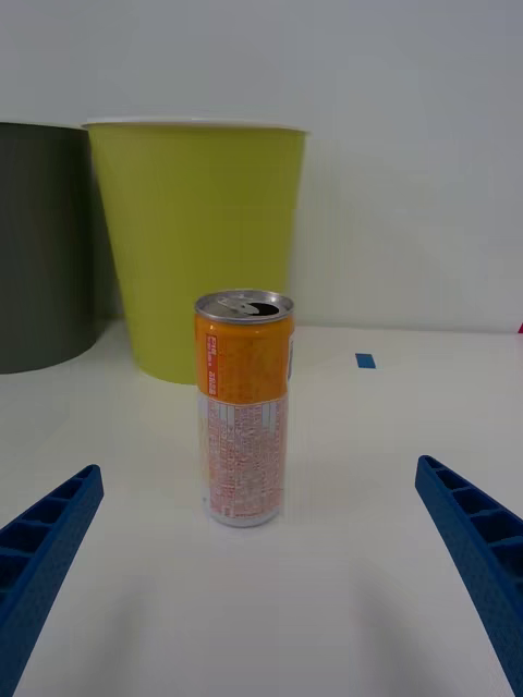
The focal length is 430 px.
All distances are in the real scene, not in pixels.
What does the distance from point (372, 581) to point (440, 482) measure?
0.406 feet

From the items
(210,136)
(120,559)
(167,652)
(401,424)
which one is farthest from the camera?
(401,424)

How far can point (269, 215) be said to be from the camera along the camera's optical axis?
36.6 centimetres

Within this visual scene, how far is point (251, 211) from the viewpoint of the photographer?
353 millimetres

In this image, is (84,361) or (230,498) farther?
(84,361)

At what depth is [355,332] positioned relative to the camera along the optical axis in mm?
559

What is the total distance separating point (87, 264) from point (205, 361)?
30.6 centimetres

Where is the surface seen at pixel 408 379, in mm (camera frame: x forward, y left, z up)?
(442, -156, -29)

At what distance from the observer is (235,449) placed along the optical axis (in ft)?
0.744

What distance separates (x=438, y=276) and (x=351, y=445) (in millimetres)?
316

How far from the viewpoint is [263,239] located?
0.373 m

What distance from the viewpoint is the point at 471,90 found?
0.455 m

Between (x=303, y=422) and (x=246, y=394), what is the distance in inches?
6.31

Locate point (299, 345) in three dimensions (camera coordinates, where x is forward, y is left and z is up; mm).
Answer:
(514, -50, 7)

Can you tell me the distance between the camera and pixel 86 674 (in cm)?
17.8

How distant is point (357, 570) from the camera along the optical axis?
0.751 ft

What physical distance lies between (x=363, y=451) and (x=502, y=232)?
0.366 meters

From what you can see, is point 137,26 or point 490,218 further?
point 490,218

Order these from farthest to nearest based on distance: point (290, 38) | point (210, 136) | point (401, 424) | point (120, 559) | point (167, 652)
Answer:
point (290, 38), point (401, 424), point (210, 136), point (120, 559), point (167, 652)

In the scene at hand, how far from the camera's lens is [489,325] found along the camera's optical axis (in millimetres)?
571

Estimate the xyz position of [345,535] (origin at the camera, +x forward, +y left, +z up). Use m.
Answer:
(0.251, -0.052, -0.108)

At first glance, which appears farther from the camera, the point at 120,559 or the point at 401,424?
the point at 401,424

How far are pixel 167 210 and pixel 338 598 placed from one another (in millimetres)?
289
